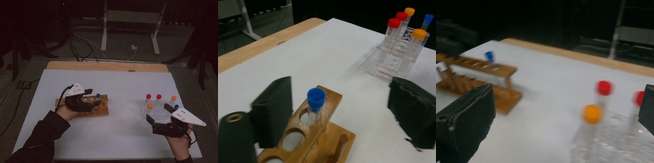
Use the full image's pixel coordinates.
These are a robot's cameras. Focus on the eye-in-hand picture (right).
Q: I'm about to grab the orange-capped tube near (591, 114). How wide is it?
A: 20 mm.
